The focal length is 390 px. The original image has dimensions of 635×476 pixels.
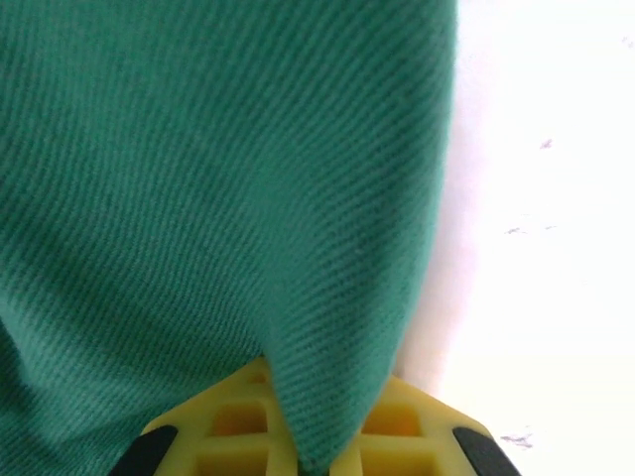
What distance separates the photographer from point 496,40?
0.067 metres

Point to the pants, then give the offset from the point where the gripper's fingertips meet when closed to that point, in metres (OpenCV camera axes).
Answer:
(218, 178), offset (-0.020, -0.047, -0.014)

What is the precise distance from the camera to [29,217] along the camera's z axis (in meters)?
0.083

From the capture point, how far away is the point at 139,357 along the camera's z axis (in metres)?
0.097

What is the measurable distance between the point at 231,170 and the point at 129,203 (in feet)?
0.081

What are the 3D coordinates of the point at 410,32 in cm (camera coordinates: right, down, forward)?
(1.5, -3.2, 5.9)

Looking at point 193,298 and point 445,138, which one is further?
point 193,298

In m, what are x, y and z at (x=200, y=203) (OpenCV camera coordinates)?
(-0.023, -0.008, 0.083)

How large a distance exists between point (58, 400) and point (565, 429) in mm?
127

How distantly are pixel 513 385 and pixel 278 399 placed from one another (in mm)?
57

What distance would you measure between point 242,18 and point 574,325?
9.0 centimetres

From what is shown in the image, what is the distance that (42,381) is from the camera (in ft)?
0.321

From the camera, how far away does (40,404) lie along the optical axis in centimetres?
10.2

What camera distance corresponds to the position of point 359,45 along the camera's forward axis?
61 millimetres

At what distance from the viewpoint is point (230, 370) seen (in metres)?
0.096

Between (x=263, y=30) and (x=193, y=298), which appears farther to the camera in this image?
(x=193, y=298)

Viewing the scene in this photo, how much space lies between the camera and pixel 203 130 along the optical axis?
0.250 feet
